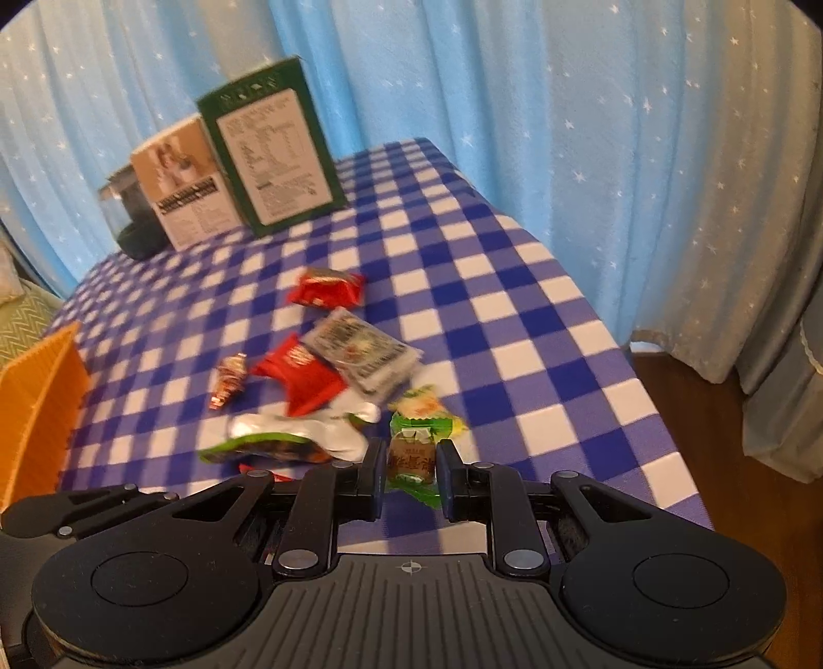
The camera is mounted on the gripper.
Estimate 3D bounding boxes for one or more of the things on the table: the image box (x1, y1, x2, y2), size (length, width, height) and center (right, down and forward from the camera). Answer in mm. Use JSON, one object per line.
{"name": "clear plastic snack packet", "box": [301, 308, 422, 404], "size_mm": [79, 43, 20], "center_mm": [-36, 16, 262]}

